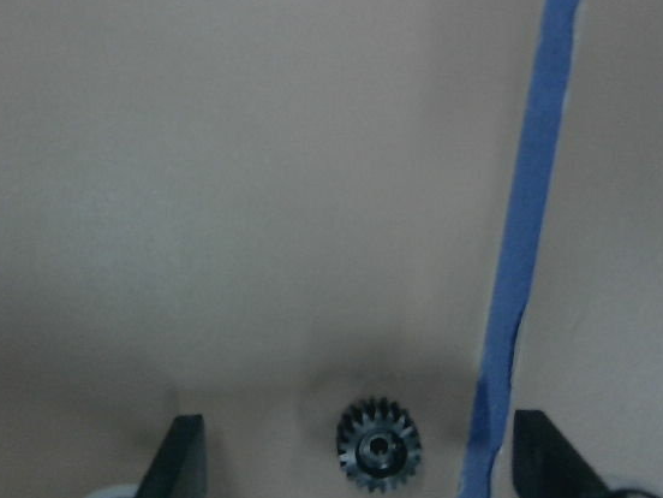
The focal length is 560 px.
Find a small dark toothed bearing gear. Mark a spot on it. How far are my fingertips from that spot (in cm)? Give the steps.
Where the fingertips would meet: at (356, 429), depth ≈ 16.0 cm
Small dark toothed bearing gear: at (377, 438), depth ≈ 14.8 cm
Ahead = object depth - fingertip depth = 14.8 - 16.0 = -1.2 cm
Right of the fingertips ≈ 0.5 cm
Down from the fingertips ≈ -0.2 cm
Distance = √(ahead² + right² + down²) = √((-1.2)² + 0.5² + (-0.2)²) = 1.3 cm
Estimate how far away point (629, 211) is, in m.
0.150
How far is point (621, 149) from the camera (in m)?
0.149
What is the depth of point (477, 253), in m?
0.150
